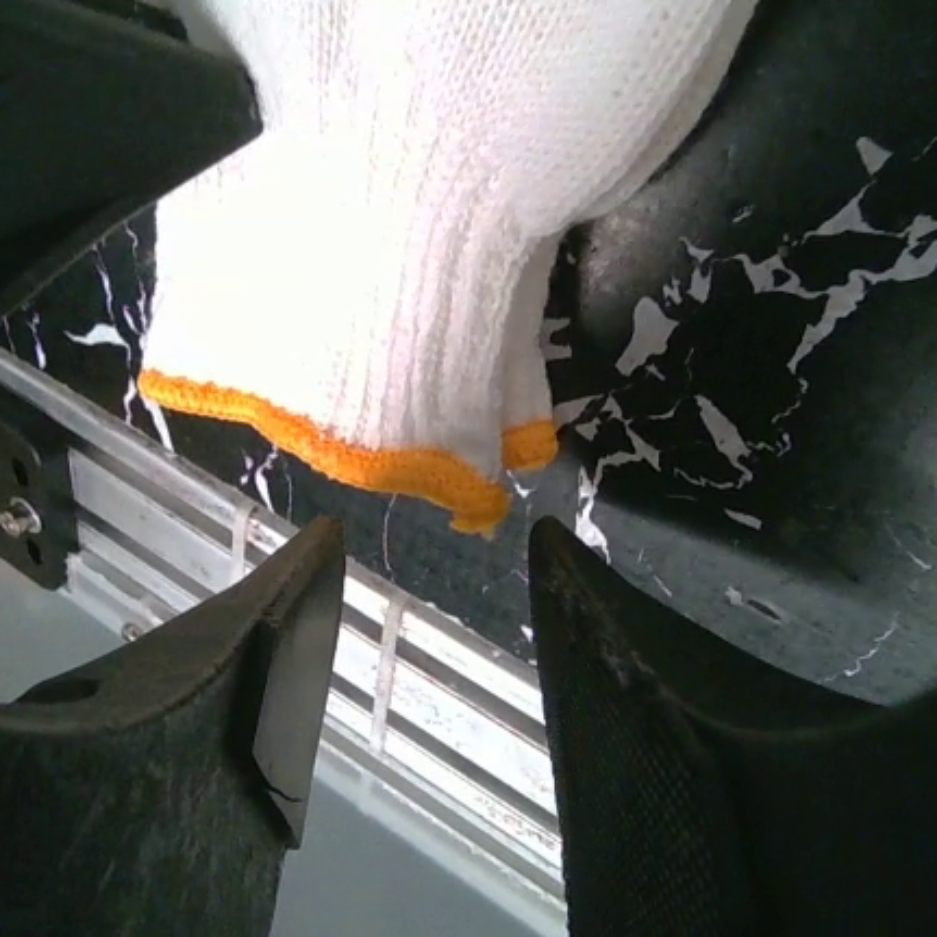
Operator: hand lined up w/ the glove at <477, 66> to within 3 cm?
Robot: No.
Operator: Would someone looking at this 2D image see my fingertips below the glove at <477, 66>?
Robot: Yes.
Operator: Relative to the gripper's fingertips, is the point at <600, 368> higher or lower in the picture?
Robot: Higher.
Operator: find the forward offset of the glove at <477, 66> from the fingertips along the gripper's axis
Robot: 2.7 cm.
